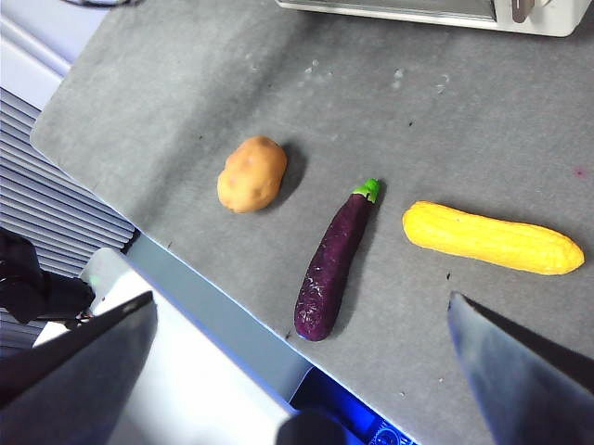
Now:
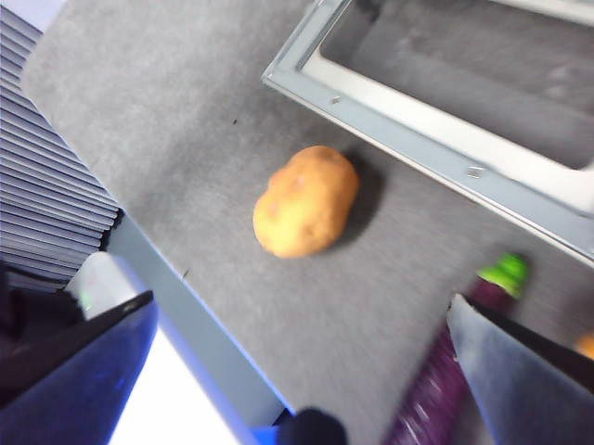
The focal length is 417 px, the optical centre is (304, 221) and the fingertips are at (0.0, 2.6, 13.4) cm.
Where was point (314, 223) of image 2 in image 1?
[261, 187]
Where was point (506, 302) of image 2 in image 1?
[368, 207]
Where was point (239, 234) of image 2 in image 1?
[207, 209]
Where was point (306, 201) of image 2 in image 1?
[254, 173]
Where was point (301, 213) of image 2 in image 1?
[251, 181]
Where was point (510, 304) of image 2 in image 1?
[370, 208]
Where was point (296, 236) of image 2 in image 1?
[249, 197]
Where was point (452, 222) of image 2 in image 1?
[340, 171]
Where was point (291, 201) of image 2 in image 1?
[244, 174]
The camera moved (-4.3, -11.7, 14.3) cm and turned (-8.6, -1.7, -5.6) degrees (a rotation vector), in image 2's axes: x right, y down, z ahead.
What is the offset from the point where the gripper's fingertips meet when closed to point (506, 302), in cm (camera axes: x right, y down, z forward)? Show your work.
Match in image 1: (368, 207)
Lens distortion: small
With the camera's turn undone = (368, 207) rotated by (8.6, 1.7, 5.6) degrees = (386, 151)
Shift in y = 151 - 302 = -151 px
Pixels from centre = 151 - 221 = -70 px
Depth = (focal length * move down - pixels from centre * move ahead) / shift = (417 * (-11.7) - (-70) * 14.3) / (-151) = (-4878.9 - (-1001)) / (-151) = -3877.9 / (-151) = 25.7 cm
Right of the camera = (x - centre x) * depth / focal length = (506 - 304) * 25.7 / 417 = 12.4 cm
Down from the camera = (y - centre y) * depth / focal length = (302 - 221) * 25.7 / 417 = 5.0 cm
Offset = (right, down, depth) - fingertips = (12.4, 5.0, 25.7) - (0.0, 2.6, 13.4) = (12.4, 2.4, 12.3) cm
Between the fingers? no
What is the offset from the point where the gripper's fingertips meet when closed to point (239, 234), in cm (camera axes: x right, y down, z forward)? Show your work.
Match in image 1: (207, 209)
Lens distortion: small
With the camera's turn undone = (207, 209) rotated by (8.6, 1.7, 5.6) degrees = (223, 137)
Shift in y = 137 - 234 = -97 px
Pixels from centre = 137 - 221 = -84 px
Depth = (focal length * move down - pixels from centre * move ahead) / shift = (417 * (-11.7) - (-84) * 14.3) / (-97) = (-4878.9 - (-1201.2)) / (-97) = -3677.7 / (-97) = 37.9 cm
Right of the camera = (x - centre x) * depth / focal length = (239 - 304) * 37.9 / 417 = -5.9 cm
Down from the camera = (y - centre y) * depth / focal length = (234 - 221) * 37.9 / 417 = 1.2 cm
Offset = (right, down, depth) - fingertips = (-5.9, 1.2, 37.9) - (0.0, 2.6, 13.4) = (-5.9, -1.4, 24.5) cm
Between the fingers? no
